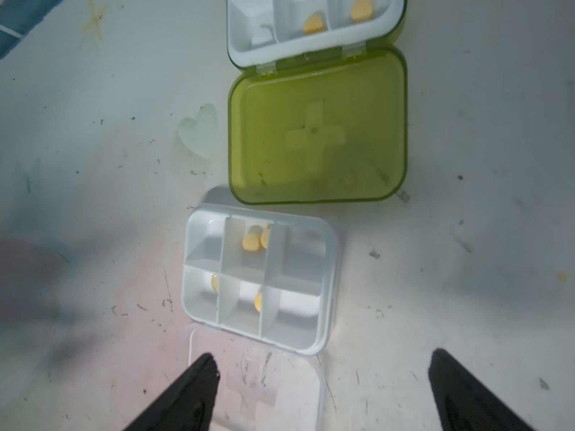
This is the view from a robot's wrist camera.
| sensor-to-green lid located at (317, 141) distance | 13.7 cm. |
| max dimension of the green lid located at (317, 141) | 10.6 cm. |
